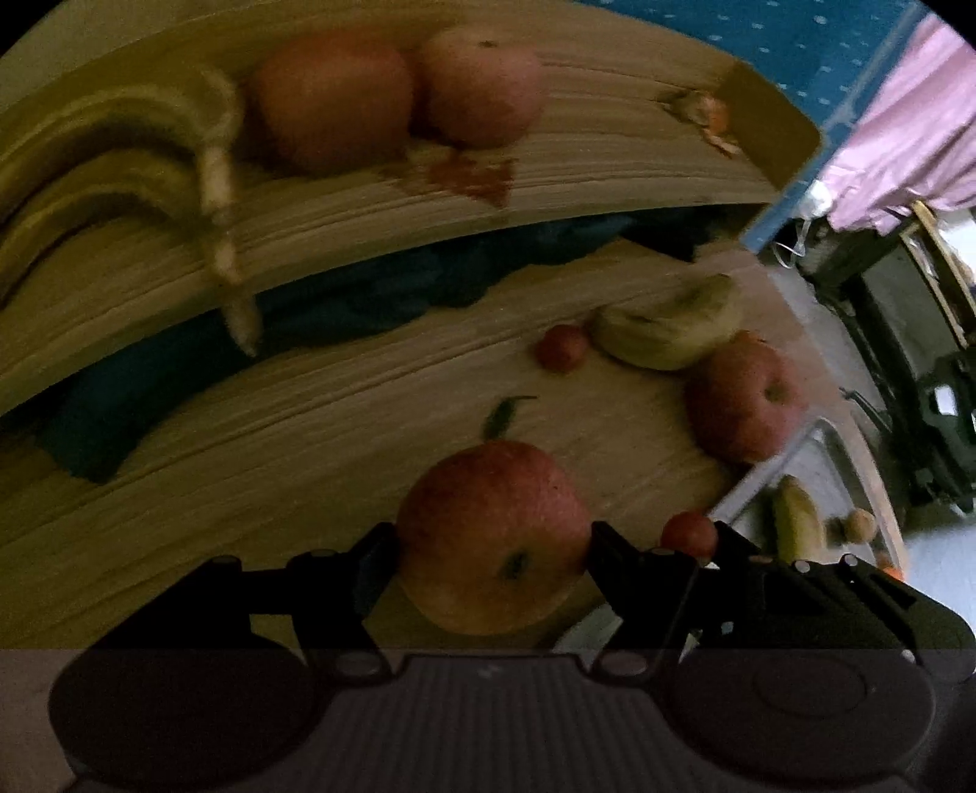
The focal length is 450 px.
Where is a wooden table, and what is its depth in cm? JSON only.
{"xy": [305, 464], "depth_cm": 18.8}
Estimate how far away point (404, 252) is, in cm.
19.2
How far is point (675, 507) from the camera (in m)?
0.228
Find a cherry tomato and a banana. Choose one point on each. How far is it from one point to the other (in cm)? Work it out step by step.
Cherry tomato: at (562, 348), depth ≈ 22.4 cm
Banana: at (668, 333), depth ≈ 23.2 cm
Gap in the image plane ≈ 6.3 cm
Depth gap = 23.2 − 22.4 = 0.8 cm
Total distance = √(gap in the image plane² + depth gap²) = √(6.3² + 0.8²) = 6.4 cm
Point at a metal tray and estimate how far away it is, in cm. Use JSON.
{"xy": [818, 455], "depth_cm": 27.2}
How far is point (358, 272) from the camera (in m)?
0.185
